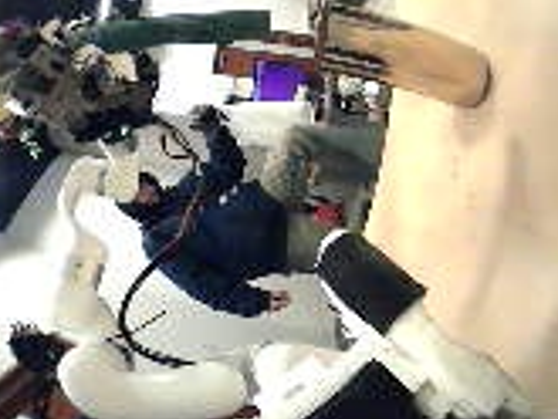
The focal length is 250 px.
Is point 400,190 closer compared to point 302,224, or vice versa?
point 400,190

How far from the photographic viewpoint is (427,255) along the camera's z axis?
1.539 feet

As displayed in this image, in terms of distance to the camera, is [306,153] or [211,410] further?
[306,153]

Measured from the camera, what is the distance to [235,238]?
3.164 feet

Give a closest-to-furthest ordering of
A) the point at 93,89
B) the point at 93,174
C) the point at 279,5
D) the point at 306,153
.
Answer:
the point at 93,89 < the point at 93,174 < the point at 306,153 < the point at 279,5

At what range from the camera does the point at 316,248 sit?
3.436 feet

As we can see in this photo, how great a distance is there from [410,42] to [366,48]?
70mm

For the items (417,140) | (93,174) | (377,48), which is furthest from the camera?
(417,140)

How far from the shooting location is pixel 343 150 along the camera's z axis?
0.965 meters

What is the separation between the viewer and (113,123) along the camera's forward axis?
0.340m

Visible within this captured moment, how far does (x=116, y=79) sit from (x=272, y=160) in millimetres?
789

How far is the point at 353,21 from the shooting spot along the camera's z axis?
0.294 meters

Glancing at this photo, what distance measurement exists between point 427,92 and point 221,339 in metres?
1.949

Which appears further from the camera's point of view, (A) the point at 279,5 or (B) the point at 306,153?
(A) the point at 279,5

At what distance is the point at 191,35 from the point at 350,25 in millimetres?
211

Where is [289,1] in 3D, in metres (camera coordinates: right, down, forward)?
(0.367, -3.127, 3.246)

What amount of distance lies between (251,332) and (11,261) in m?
2.343

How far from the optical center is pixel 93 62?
0.681 feet

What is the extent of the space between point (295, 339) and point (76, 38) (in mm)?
2150

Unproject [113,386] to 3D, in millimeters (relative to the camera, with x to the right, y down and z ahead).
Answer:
(-200, 252, 260)

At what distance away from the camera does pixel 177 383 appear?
0.314m

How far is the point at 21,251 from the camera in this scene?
1.706 metres

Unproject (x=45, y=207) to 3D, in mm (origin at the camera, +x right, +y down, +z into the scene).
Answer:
(-2609, 63, 2130)
